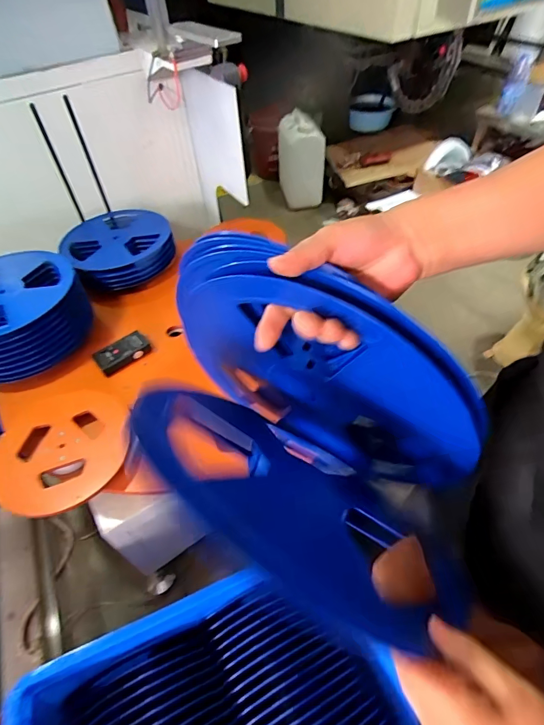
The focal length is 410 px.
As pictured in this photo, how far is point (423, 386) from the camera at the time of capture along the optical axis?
13.66 inches

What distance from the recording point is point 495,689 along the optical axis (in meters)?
0.229

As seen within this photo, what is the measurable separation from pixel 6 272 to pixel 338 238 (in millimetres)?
991

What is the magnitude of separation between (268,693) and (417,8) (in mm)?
2289

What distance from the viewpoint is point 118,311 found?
1107 millimetres

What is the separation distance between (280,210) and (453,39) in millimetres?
1137

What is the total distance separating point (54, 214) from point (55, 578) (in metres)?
1.072

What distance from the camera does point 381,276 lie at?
0.321 meters

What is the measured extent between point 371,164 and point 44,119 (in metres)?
1.835

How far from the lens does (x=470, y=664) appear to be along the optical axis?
241 mm

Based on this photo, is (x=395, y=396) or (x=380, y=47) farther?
(x=380, y=47)

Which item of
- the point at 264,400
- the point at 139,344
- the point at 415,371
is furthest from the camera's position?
the point at 139,344

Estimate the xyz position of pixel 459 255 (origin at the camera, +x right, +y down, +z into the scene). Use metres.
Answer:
(0.145, -0.083, 0.315)

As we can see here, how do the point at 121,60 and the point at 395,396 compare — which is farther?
the point at 121,60

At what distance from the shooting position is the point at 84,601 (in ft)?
3.562

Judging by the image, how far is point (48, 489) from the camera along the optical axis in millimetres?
754

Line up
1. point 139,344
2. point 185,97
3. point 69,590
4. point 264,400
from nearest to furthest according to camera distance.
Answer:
point 264,400, point 139,344, point 69,590, point 185,97

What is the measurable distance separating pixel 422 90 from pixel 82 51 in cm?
189.1

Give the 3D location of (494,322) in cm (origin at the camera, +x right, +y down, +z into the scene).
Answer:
(89.3, -16.2, 163.4)

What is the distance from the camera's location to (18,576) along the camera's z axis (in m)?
1.099

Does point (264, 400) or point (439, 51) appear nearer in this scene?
point (264, 400)

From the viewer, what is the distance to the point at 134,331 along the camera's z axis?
104.0cm

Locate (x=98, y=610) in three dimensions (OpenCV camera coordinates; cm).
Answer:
(-45.7, 65.3, 107.1)
